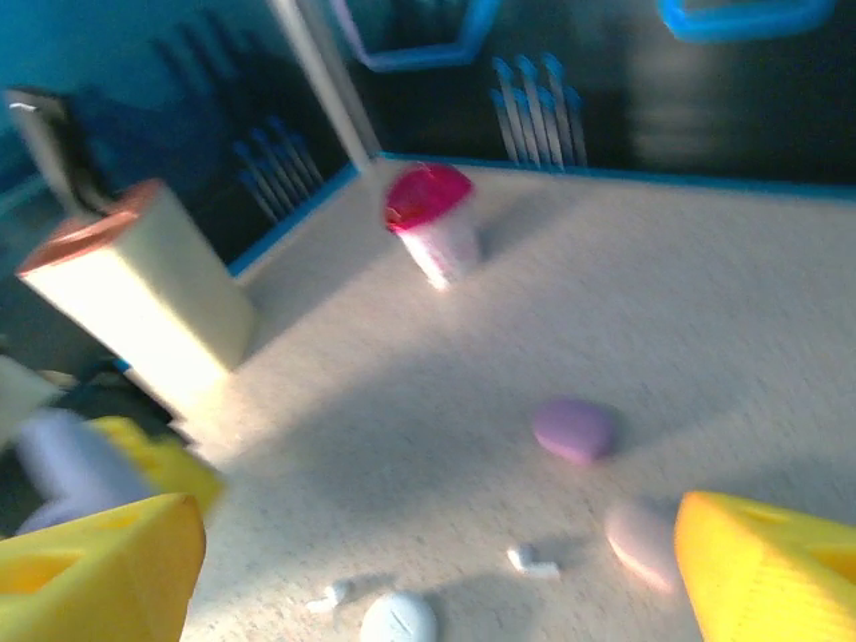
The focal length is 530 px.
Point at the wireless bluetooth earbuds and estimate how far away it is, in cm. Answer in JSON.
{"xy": [535, 563], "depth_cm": 34.1}
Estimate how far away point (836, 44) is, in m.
0.420
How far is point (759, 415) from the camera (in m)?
0.357
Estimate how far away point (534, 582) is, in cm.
33.5
